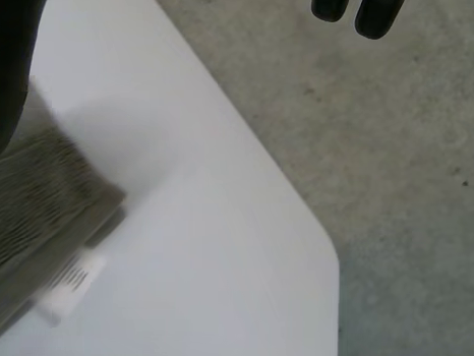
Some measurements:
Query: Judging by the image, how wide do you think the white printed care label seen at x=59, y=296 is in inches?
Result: 0.8 inches
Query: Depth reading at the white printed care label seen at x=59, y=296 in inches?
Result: 8.8 inches
